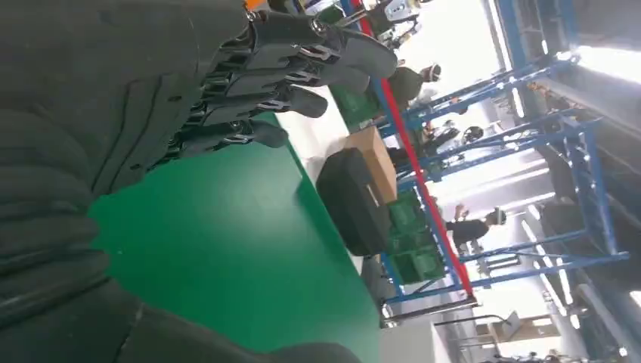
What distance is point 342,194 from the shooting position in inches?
32.65

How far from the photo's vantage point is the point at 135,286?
309mm

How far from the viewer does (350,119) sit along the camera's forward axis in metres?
2.757

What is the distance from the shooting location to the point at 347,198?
830 mm

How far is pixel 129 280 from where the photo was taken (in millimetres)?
305

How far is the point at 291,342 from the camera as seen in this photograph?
0.499 metres
